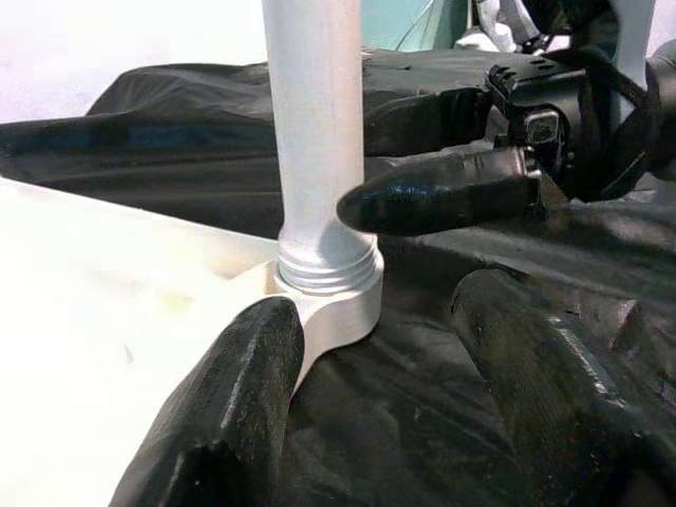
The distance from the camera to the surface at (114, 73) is 54 centimetres.
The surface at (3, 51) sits 44 centimetres from the camera.
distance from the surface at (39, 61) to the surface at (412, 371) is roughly 53 centimetres
